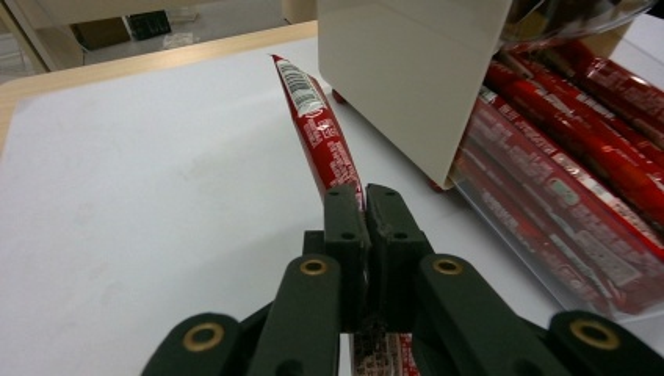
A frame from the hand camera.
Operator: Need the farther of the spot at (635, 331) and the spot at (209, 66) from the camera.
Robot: spot at (209, 66)
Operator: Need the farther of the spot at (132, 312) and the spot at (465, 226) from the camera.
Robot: spot at (465, 226)
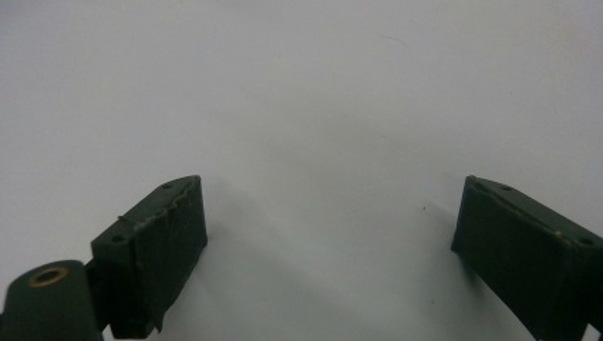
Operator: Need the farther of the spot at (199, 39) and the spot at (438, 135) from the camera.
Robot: spot at (199, 39)
